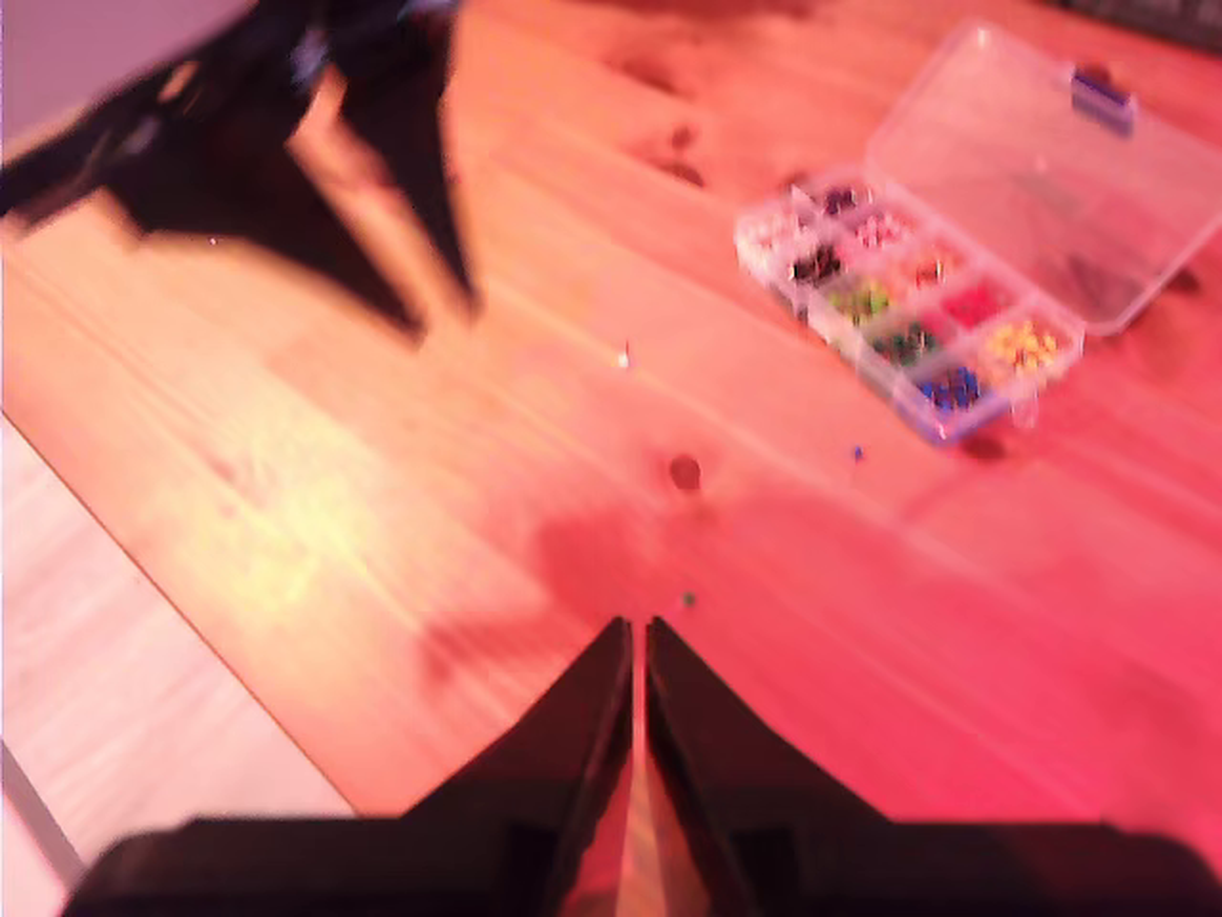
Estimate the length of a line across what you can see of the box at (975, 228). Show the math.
True size: about 13.2 cm
Endpoints: (846, 358), (1114, 90)
Size in pixels = sqrt((1114 - 846)^2 + (358 - 90)^2) = 379 px
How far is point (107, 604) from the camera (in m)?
0.306
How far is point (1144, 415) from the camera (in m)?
0.293
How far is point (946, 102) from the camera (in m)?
0.343
